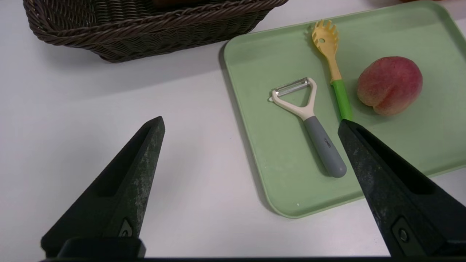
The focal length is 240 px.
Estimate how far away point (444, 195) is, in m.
0.074
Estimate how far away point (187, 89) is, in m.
0.336
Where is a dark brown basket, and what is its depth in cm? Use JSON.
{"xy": [109, 36], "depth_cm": 24.5}
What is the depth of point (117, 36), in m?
0.247
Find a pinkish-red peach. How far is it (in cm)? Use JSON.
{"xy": [390, 85], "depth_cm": 28.1}
